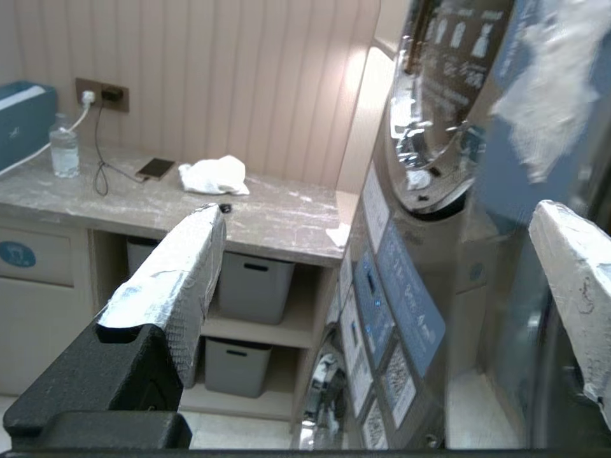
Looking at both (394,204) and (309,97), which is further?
(309,97)

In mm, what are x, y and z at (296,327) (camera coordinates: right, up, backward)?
(-31, -368, -1546)

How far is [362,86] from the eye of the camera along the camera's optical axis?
58.78 inches

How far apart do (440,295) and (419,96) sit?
38.3cm

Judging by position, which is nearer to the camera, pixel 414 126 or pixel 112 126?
pixel 414 126

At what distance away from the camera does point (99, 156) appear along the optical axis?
4.835ft

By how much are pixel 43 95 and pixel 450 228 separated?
143.0cm

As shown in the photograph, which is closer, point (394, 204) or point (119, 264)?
point (394, 204)

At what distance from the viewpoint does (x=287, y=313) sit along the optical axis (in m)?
1.604

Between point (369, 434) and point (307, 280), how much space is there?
1.089 metres

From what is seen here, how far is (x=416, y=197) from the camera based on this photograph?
605 millimetres

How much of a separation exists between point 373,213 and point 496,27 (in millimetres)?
447

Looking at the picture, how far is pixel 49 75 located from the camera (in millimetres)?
1450

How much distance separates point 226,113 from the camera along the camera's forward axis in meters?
1.527

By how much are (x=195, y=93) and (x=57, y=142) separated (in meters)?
0.458

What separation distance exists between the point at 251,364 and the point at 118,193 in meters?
0.790

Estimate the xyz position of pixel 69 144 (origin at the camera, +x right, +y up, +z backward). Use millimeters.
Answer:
(-698, 252, -1289)

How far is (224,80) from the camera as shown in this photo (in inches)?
57.67

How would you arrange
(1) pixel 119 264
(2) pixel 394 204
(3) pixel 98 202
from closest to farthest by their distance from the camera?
(2) pixel 394 204, (3) pixel 98 202, (1) pixel 119 264

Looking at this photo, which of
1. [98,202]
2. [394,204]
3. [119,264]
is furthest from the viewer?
[119,264]

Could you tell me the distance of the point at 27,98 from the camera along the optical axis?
1.340 meters

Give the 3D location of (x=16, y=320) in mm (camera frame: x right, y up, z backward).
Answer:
(-906, -290, -1381)

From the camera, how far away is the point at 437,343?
50.6 cm
